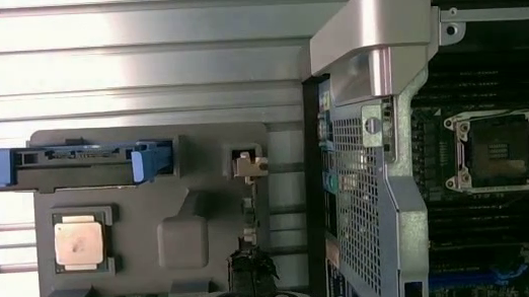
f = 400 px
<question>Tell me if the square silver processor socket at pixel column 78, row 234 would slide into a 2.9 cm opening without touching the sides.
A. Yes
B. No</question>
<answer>B.</answer>
